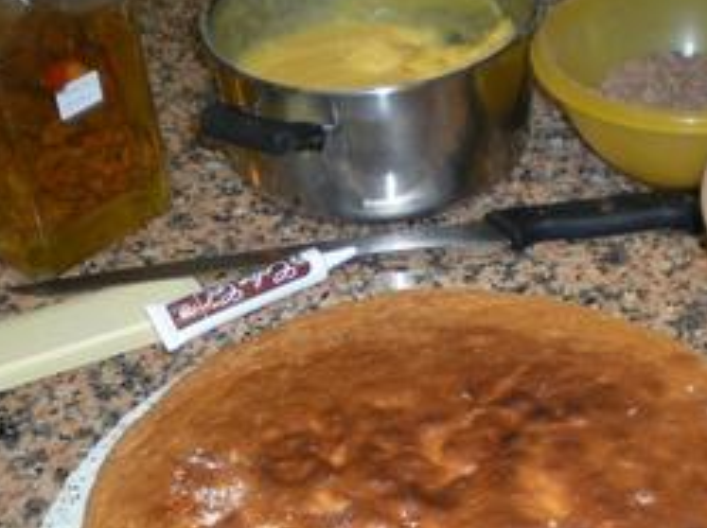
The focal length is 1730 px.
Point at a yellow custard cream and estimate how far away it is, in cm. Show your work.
Location: (384, 38)
Edges: (239, 66), (506, 18)
Size in pixels = √((506 − 239)² + (66 − 18)²) = 271 px
Physical size ≈ 14.8 cm
Distance from the camera = focal length × physical size / size in pixels = 1730 × 14.8 / 271 = 94.5 cm
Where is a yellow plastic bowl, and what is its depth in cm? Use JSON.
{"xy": [685, 32], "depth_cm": 97.2}
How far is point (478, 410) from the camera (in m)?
0.747
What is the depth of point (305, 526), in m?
0.708
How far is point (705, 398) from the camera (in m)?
0.747
